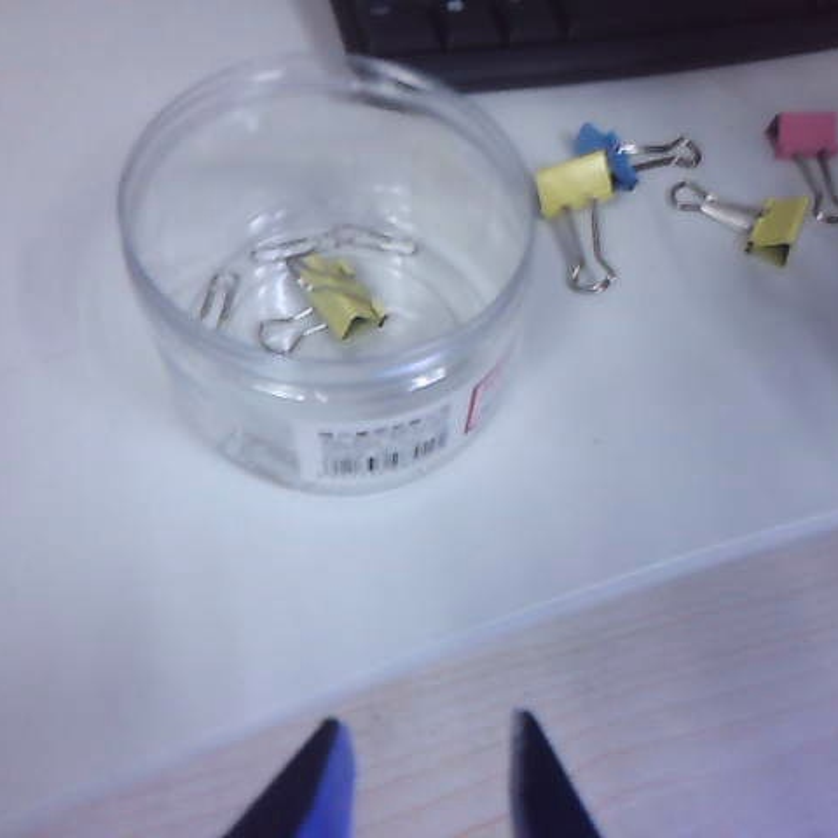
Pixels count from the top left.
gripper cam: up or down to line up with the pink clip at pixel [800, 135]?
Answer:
Up.
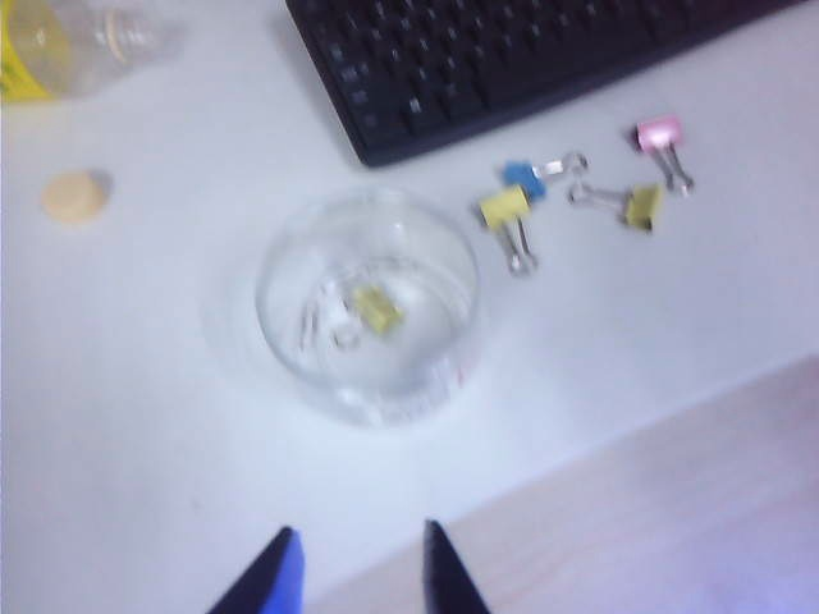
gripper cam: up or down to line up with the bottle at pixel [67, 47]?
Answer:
Up.
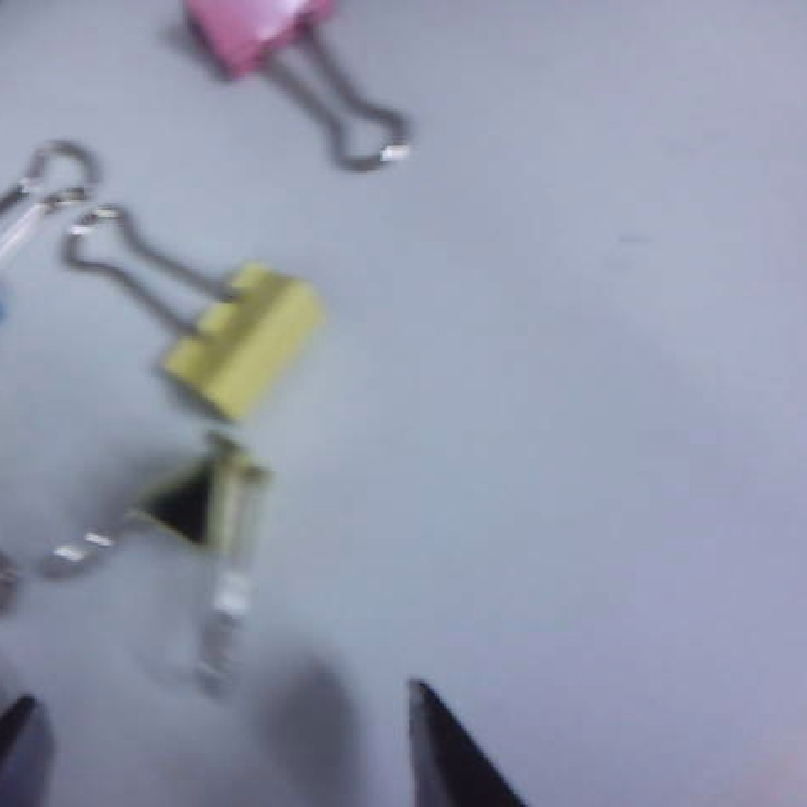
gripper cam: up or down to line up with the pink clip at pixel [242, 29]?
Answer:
Up.
